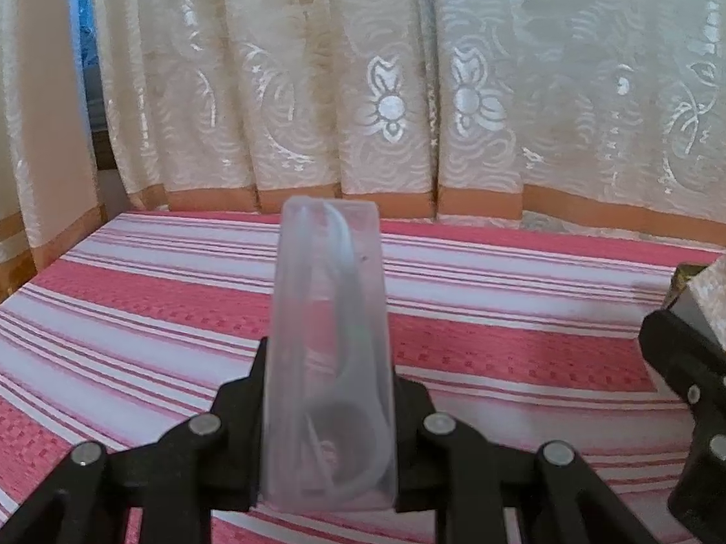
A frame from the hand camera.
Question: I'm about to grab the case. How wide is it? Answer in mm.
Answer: ~24 mm

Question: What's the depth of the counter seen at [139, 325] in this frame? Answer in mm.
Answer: ~270 mm

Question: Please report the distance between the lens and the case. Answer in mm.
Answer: ~74 mm

